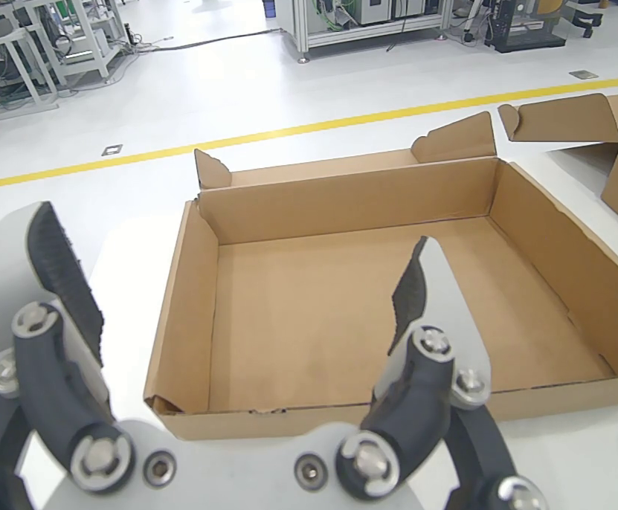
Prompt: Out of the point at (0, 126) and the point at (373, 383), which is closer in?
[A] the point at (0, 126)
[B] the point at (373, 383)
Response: [B]

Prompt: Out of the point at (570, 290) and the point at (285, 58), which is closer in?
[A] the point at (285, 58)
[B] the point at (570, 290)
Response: [B]

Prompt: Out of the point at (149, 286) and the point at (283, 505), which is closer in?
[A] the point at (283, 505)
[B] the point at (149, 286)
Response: [A]

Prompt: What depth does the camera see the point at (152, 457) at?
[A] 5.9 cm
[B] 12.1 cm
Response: [A]

